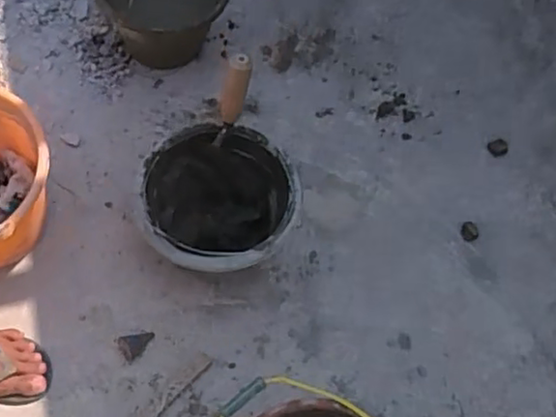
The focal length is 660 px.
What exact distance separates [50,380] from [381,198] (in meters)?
0.636

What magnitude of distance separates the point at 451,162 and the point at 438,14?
0.331 meters

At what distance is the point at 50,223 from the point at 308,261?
0.458 metres

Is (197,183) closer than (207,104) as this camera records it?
Yes

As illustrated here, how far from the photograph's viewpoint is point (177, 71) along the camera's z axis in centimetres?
124.9

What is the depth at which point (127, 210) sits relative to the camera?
1.133 metres

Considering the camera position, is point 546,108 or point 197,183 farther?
point 546,108

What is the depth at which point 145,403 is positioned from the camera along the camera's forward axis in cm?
102.2

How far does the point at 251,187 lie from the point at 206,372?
312 millimetres

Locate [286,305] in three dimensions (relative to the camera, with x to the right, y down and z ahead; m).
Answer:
(0.010, 0.161, 1.111)

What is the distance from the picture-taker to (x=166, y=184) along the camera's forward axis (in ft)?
3.469

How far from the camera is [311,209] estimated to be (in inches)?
46.21

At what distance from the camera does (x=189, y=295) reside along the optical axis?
109.1 cm

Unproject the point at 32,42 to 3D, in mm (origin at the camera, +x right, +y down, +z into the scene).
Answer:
(-483, -326, 1232)

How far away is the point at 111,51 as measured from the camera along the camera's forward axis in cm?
124.8

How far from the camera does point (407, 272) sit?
1.135 metres

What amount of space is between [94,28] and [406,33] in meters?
0.616

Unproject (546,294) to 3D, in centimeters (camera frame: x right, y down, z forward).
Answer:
(43.9, 14.1, 114.1)

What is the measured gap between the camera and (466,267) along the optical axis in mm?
1144

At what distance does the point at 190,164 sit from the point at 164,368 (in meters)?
0.330

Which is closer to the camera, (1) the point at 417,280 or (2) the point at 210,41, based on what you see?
(1) the point at 417,280
